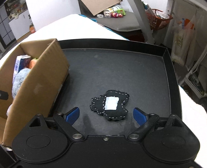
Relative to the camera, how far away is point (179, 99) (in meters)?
0.132

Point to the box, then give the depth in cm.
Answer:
(37, 82), 11.2 cm

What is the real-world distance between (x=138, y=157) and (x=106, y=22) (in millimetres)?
539

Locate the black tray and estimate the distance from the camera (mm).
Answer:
[169, 82], 175 mm

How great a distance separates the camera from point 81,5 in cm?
46.3

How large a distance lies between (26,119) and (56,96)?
7.8cm

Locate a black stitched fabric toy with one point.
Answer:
(110,105)

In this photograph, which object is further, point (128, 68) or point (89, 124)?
point (128, 68)

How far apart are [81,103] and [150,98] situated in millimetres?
128

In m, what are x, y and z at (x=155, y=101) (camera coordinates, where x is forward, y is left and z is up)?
(0.162, -0.093, -0.030)

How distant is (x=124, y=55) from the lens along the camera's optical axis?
0.745 ft

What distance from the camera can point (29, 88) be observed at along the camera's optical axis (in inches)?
3.86

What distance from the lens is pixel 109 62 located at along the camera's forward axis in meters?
0.217

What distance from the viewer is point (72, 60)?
23.1cm

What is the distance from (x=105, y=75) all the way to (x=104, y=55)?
6.1 cm

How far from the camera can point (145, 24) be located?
0.345 m

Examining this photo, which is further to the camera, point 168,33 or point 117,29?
point 168,33

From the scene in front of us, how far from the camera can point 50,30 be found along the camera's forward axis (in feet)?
1.284

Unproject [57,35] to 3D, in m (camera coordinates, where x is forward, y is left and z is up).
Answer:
(0.339, 0.210, 0.218)

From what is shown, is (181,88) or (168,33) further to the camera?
(168,33)
